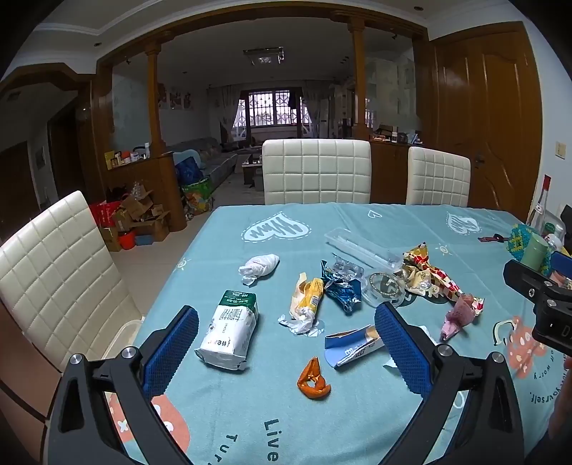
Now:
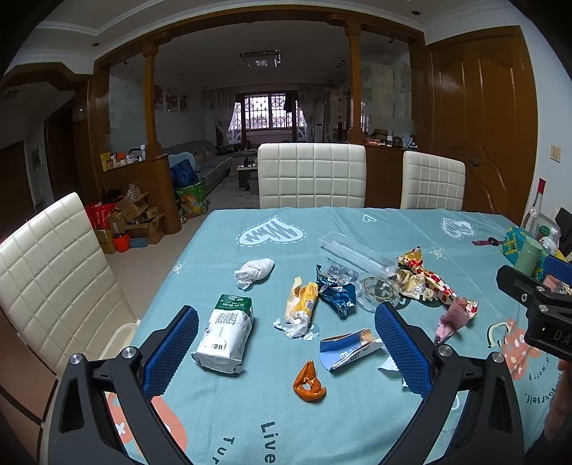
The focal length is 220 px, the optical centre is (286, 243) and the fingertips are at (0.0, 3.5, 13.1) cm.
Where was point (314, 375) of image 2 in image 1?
[319, 371]
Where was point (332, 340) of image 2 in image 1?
[337, 337]
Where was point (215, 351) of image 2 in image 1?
[219, 347]
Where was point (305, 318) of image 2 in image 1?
[310, 315]
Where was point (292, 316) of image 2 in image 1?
[297, 312]
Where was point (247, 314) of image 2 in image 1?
[251, 310]
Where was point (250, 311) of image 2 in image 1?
[254, 307]
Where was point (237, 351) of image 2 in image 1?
[241, 347]
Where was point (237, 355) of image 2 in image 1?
[241, 351]
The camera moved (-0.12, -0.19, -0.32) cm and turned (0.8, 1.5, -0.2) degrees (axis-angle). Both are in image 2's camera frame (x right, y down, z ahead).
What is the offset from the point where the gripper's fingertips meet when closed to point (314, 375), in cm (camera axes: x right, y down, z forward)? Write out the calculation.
Match in image 1: (319, 371)
Lens distortion: too large to triangulate
Depth by eye ≈ 22.3 cm
Right of the camera ≈ 3.3 cm
Down from the camera ≈ 15.5 cm
Offset = (right, down, depth) - fingertips = (3.3, 15.5, 22.3) - (0.0, 3.5, 13.1) = (3.3, 12.0, 9.2) cm
If I closed now, would that point be between the fingertips? no
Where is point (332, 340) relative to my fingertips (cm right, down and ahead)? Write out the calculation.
Match in image 1: (337, 337)
Lens distortion: small
Corrected for the turn = (337, 337) rotated by (-0.8, -1.5, 0.2) degrees = (331, 340)
Shift in x = 331 - 332 = -1 px, too small to triangulate
Depth by eye ≈ 25.3 cm
Right of the camera ≈ 5.8 cm
Down from the camera ≈ 12.3 cm
Offset = (right, down, depth) - fingertips = (5.8, 12.3, 25.3) - (0.0, 3.5, 13.1) = (5.8, 8.8, 12.2) cm
If I closed now, would that point be between the fingertips? no
